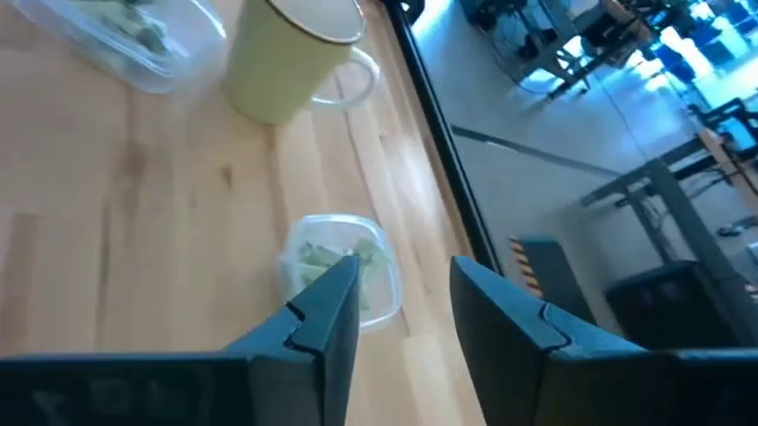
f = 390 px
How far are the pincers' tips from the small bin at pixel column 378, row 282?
around 17.7 cm
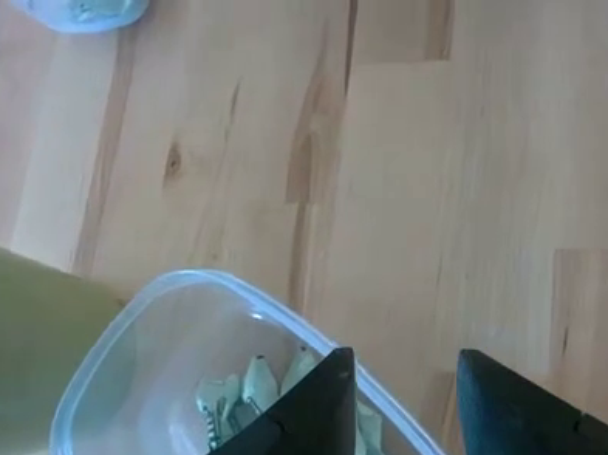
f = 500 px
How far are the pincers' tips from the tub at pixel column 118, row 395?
around 15.7 cm
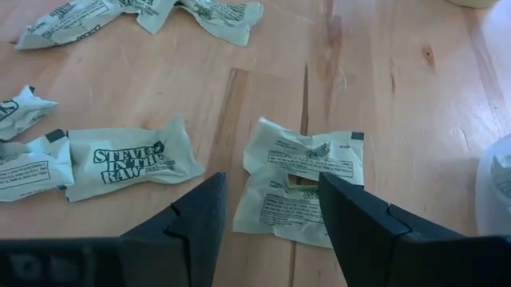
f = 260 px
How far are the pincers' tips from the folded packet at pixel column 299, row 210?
around 1.5 cm
